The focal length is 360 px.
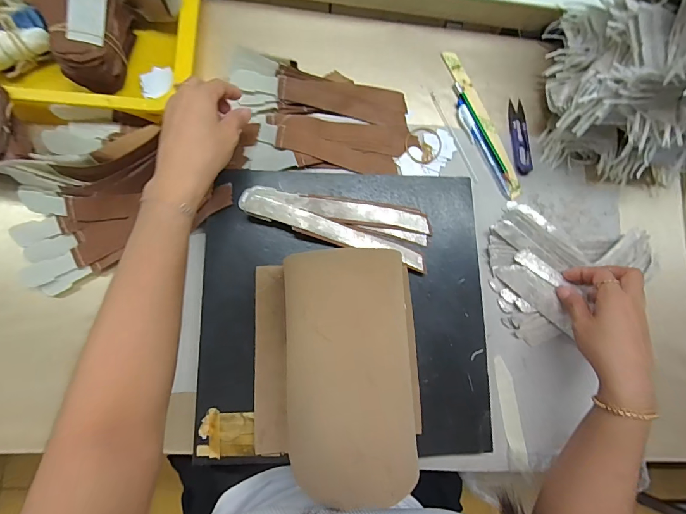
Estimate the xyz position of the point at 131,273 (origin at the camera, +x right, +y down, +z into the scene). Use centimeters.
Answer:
(-16.8, 1.3, 28.8)

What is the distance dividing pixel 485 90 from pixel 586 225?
0.214 m

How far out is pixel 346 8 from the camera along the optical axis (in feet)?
1.614

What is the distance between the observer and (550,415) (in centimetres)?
42.1

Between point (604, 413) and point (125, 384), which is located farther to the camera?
point (604, 413)

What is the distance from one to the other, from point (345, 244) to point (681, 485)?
1403 mm

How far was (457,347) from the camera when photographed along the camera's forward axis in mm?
396

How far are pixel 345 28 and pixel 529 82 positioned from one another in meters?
0.250

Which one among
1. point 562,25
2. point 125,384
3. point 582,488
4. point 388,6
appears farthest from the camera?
point 388,6

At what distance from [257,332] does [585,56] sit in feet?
1.560

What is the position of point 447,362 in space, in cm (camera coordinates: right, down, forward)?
(11.3, 11.4, 39.3)

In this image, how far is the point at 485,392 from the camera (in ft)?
1.286

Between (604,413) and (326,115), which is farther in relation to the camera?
(326,115)

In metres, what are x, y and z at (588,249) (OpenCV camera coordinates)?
(0.300, -0.009, 0.445)

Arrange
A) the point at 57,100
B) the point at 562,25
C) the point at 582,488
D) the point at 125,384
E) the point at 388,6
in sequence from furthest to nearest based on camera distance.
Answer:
the point at 388,6, the point at 562,25, the point at 57,100, the point at 582,488, the point at 125,384

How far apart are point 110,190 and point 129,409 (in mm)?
229

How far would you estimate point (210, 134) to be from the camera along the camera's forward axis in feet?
1.046

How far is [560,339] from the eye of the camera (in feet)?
1.386

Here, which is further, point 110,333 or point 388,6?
point 388,6

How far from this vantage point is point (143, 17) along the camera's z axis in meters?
0.415

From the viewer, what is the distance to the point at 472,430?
38.3 cm

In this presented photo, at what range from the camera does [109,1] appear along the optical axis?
1.242ft

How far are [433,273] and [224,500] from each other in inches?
12.85
